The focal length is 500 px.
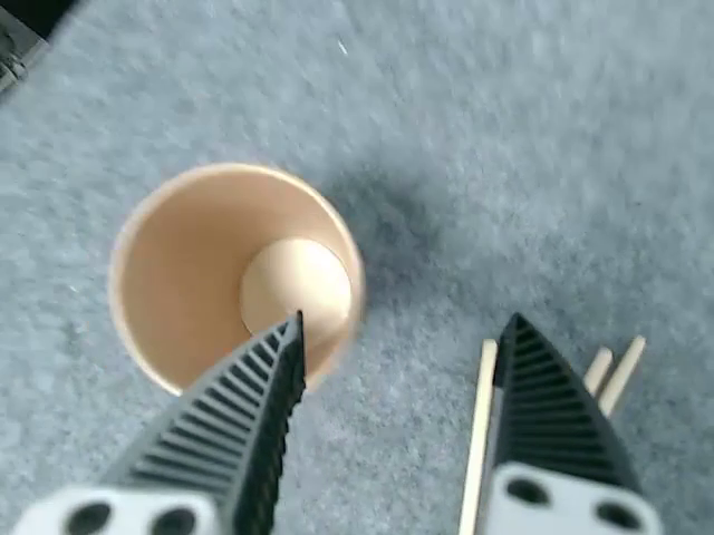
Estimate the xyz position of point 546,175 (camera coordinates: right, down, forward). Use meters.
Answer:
(0.087, -0.044, 0.231)

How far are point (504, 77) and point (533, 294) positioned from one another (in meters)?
0.103

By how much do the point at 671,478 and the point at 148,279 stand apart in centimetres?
22.6

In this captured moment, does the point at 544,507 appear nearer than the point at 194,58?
Yes

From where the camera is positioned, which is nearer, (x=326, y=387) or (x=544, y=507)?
(x=544, y=507)

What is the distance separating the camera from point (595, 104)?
0.233 m

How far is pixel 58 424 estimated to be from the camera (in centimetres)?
25.3

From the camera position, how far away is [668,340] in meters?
0.218

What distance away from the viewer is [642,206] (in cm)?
22.5

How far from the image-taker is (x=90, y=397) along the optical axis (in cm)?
25.4

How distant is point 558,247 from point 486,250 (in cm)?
3.1

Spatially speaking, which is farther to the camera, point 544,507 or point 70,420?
point 70,420

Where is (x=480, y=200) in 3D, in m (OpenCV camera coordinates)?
(0.057, -0.033, 0.232)

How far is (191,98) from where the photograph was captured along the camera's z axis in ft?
0.848

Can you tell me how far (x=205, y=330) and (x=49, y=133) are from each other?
16.1 cm

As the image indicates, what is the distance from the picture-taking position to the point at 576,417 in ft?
0.313

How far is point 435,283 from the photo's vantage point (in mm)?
232

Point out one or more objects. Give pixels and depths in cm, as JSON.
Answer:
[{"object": "single paper cup", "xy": [235, 269], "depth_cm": 22.8}, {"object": "grey mat", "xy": [534, 134], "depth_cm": 23.3}]
